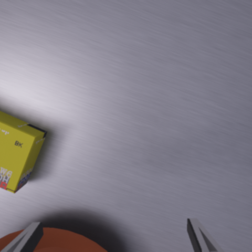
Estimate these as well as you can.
[request] The gripper tips — how far from the box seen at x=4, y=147 in centimeters? Just the number.
[reply] 10.9
